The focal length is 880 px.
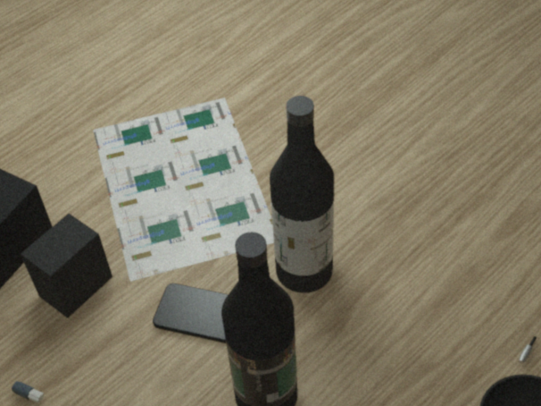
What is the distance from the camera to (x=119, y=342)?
1117 millimetres

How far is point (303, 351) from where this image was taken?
3.602 feet

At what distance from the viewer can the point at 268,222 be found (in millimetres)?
1231

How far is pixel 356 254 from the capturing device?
3.901 ft

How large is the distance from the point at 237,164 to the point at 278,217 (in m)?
0.266

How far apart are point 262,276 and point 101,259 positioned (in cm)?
35.9

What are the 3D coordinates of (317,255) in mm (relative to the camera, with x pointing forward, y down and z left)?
(1095, 65, -58)

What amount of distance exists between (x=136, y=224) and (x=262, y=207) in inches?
7.02

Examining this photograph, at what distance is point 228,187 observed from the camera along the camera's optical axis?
127.5 cm

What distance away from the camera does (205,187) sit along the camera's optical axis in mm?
1277

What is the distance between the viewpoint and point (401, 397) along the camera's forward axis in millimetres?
1052

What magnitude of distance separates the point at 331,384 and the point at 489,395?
186 millimetres

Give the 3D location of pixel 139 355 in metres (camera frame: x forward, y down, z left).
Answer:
(1.104, 0.191, 0.164)

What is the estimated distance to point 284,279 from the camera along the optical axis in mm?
1148
